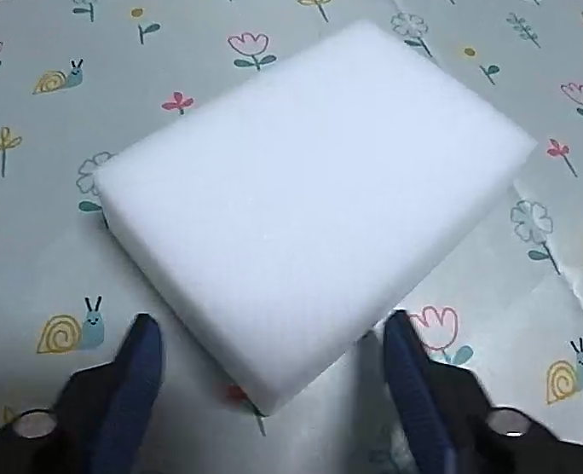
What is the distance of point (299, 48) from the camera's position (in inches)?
7.39

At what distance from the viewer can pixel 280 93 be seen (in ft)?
0.435

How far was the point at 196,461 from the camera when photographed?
116 millimetres

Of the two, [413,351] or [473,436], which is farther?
[413,351]

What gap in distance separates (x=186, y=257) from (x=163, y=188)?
18 mm

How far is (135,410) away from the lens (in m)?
0.095

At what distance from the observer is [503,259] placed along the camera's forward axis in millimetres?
149

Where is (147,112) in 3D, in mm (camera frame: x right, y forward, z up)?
(-48, 167, 41)

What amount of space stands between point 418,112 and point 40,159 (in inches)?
4.64

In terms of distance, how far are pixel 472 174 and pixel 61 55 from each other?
153 millimetres

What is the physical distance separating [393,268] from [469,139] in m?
0.045

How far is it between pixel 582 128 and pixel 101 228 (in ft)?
0.580

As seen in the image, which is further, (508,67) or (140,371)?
(508,67)

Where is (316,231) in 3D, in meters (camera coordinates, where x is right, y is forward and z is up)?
(0.005, 0.114, 0.001)

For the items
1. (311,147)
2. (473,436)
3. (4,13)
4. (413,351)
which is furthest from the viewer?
(4,13)

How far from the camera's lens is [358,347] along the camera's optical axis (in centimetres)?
13.3

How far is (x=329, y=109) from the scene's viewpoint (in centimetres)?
13.1

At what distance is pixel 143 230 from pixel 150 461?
5.6 cm

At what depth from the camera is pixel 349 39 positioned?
0.146 metres

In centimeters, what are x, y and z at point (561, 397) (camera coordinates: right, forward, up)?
(7.5, 12.8, -4.6)

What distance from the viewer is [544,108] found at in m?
0.183

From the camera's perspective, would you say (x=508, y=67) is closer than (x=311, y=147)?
No

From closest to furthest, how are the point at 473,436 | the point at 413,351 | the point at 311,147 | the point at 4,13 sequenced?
the point at 473,436, the point at 413,351, the point at 311,147, the point at 4,13
